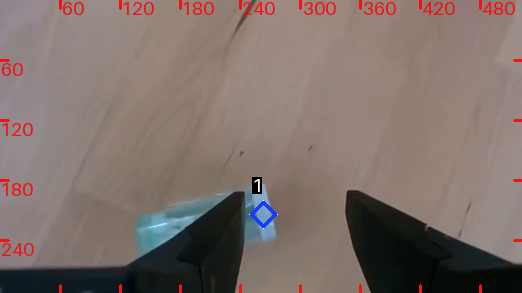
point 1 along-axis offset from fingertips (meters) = 0.033
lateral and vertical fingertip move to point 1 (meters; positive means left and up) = [0.016, -0.024]
